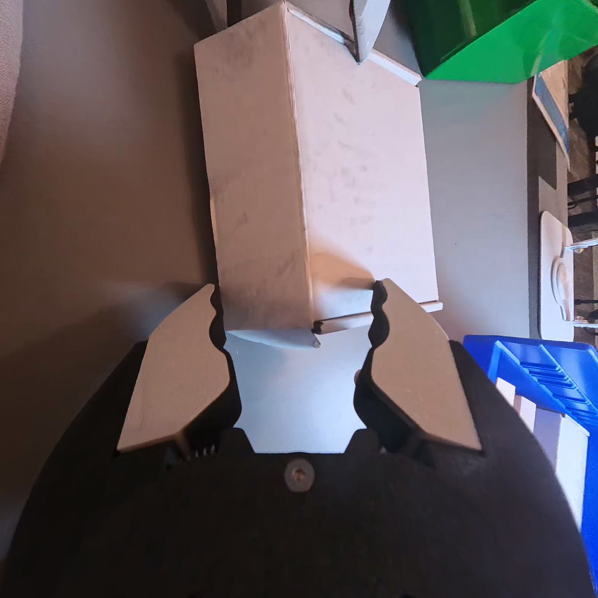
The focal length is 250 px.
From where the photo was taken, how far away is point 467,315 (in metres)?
0.292

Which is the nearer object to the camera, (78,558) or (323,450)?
(78,558)

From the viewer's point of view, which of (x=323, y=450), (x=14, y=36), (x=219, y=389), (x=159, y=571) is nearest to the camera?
(x=159, y=571)

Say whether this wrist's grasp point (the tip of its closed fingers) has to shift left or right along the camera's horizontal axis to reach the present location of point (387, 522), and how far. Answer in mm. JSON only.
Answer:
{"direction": "right", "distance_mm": 16}

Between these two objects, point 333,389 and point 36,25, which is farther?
point 333,389

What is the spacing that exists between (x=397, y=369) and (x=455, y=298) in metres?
0.251

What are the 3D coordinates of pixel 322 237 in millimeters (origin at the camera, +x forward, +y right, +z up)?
(122, 11, 30)

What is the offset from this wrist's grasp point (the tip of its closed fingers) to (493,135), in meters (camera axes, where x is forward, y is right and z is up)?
(0.196, 0.264, 0.214)

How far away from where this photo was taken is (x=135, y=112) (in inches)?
5.14

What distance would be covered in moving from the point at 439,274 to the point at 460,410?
234 millimetres

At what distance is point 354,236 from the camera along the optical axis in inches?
5.26

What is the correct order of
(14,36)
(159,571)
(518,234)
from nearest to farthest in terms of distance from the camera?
1. (159,571)
2. (14,36)
3. (518,234)

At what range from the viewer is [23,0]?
0.362 ft

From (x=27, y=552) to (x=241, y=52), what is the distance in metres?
0.183

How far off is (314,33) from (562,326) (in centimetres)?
59.2

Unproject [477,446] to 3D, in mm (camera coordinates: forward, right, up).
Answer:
(58, 41, -34)

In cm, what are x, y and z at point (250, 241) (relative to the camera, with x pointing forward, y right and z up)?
(12.8, -2.5, 2.9)

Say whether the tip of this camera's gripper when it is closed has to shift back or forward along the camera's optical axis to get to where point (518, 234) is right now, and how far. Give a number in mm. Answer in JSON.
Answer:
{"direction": "forward", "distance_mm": 229}

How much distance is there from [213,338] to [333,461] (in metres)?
0.059

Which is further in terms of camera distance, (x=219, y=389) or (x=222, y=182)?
(x=222, y=182)

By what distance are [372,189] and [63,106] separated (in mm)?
155

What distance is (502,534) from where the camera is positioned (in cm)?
4.3

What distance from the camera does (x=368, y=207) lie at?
0.462 feet

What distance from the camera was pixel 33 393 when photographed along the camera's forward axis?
10.8cm

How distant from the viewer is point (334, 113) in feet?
0.424

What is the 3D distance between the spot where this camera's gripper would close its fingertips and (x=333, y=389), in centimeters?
9.3

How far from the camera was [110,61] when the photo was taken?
0.125 meters
